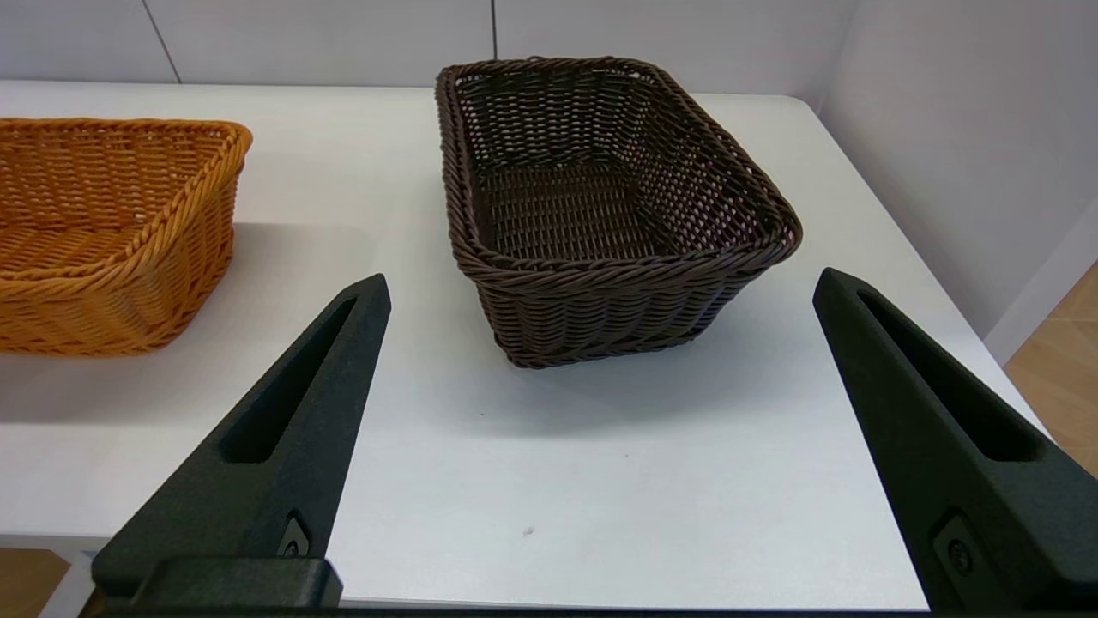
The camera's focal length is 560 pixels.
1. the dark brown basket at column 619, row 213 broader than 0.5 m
No.
